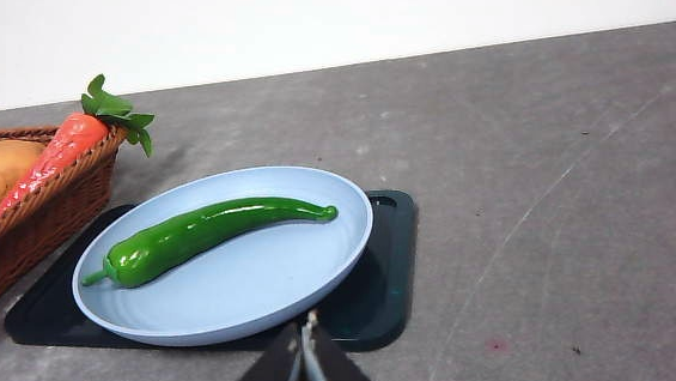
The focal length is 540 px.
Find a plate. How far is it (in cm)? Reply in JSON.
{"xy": [260, 278], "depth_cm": 35.3}
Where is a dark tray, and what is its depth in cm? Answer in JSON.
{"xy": [366, 310], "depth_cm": 31.1}
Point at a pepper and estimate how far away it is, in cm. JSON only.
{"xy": [162, 247], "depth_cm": 36.2}
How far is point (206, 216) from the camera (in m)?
0.381
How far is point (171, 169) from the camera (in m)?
0.544
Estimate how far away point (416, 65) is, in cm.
67.2
